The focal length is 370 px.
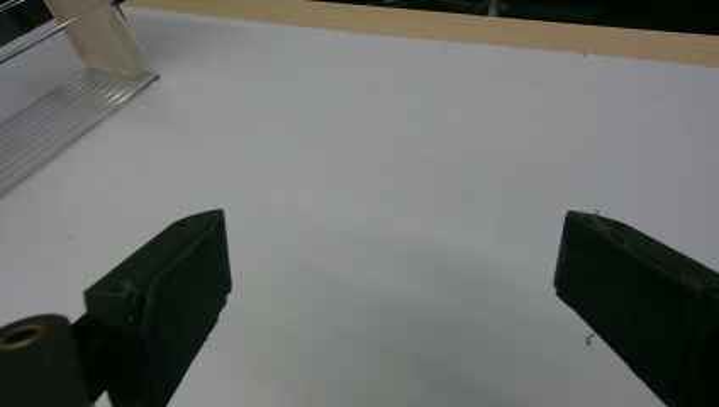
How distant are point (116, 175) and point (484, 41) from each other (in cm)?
34.1

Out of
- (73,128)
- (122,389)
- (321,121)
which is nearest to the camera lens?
(122,389)

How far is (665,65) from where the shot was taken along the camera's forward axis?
267 millimetres

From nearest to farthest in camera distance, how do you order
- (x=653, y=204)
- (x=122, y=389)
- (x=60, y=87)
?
(x=122, y=389) < (x=653, y=204) < (x=60, y=87)

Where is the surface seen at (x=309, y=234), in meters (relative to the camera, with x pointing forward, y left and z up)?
(0.215, 0.029, -0.019)

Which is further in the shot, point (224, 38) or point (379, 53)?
point (224, 38)

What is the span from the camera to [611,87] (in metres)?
0.260

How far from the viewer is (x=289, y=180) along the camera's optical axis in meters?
0.244

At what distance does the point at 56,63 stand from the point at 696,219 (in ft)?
1.825

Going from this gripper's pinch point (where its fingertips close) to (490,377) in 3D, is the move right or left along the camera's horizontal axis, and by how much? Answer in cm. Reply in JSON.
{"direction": "right", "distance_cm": 4.8}

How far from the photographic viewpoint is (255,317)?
0.614 ft

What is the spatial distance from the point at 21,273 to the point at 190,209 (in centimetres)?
10.5

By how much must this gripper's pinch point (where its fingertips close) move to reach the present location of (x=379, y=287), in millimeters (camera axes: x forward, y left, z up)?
(77, -1, -37)

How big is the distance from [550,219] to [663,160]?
3.31 inches

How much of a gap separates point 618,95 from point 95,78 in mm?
451

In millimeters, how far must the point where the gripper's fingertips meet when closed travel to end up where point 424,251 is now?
93

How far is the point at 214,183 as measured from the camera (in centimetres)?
25.0

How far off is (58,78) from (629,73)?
50.9 cm

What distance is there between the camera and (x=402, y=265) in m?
0.195

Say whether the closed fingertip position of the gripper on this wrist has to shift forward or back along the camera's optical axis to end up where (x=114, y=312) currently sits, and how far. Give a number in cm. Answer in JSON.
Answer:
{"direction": "back", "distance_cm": 5.5}

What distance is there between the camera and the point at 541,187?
21.5 centimetres

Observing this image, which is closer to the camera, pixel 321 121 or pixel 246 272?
pixel 246 272

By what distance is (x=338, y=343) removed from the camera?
0.571 ft

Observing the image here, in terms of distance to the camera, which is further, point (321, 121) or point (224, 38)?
point (224, 38)

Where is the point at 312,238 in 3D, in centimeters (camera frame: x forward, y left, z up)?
(21.3, 2.7, -2.0)

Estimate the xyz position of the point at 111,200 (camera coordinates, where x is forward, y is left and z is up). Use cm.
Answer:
(25.2, 17.1, 0.1)

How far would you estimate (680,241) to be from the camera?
184mm
